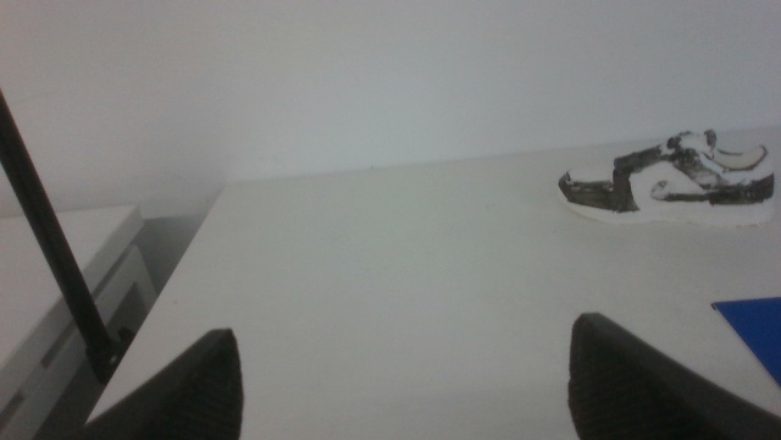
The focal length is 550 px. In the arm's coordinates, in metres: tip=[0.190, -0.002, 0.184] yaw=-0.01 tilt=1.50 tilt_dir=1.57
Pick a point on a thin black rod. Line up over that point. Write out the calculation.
Thin black rod: pixel (50, 232)
Spot straight below the gripper: below the image
Gap right in the image ≈ -0.272 m
Gap up in the image ≈ 0.286 m
Image right, in the arm's axes = (cos(yaw), sin(yaw)) = (cos(-0.01), sin(-0.01)) = (1.000, -0.010)
Image up, in the arm's axes = (-sin(yaw), cos(yaw)) = (0.010, 1.000)
Move = gap right × image right + gap up × image up = -0.272 × (1.000, -0.010) + 0.286 × (0.010, 1.000) = (-0.269, 0.289) m
Target = tip + move = (0.190, -0.002) + (-0.269, 0.289) = (-0.079, 0.287) m
Length of the move = √((-0.269)² + 0.289²) = 0.395 m
Lined up before the move (within 0.02 m)? 0.395 ≥ 0.02, so no
